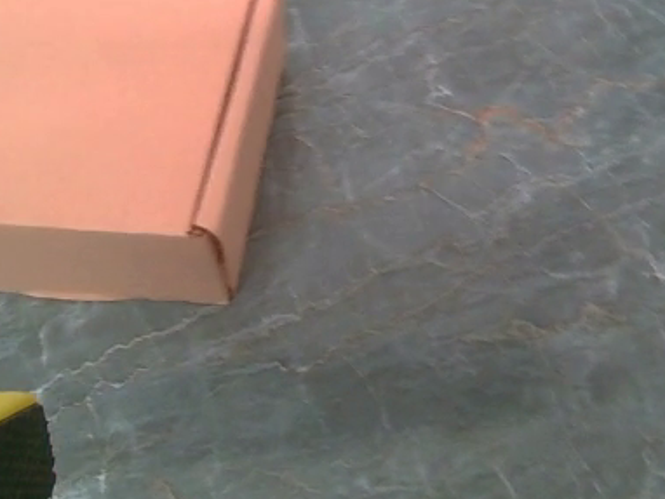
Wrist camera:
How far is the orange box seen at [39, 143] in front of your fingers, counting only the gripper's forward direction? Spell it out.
one hundred nine millimetres
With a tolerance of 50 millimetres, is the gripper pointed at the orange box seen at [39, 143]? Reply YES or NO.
NO
